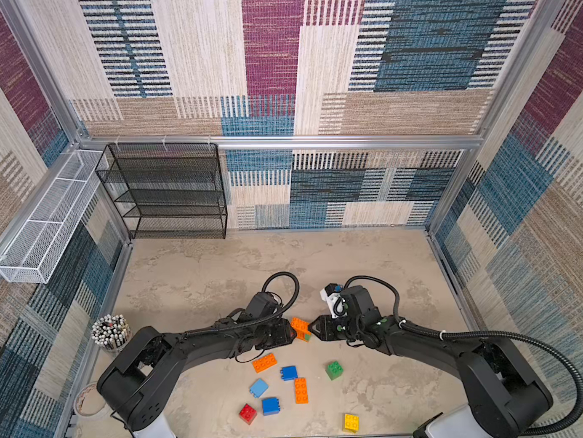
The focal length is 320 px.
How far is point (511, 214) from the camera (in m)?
0.87
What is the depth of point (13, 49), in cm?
72.9
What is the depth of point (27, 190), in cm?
77.1
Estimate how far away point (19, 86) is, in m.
0.74
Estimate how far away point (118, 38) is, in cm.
75.8
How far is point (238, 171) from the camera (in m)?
1.08
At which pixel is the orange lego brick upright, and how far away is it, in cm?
(301, 393), 84.9 cm
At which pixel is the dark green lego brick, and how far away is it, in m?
(334, 369), 0.858 m
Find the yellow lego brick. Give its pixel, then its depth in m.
(352, 424), 0.772 m
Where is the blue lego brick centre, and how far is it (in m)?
(289, 373), 0.895 m
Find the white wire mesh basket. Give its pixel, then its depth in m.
(38, 245), 0.732 m
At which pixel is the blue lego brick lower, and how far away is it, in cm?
(271, 405), 82.1 cm
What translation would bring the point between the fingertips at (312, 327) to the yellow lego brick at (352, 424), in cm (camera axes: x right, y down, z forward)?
7.5, 20.5, -14.0
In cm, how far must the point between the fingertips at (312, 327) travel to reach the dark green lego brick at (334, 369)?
12.7
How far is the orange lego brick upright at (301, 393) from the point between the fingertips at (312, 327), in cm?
17.9
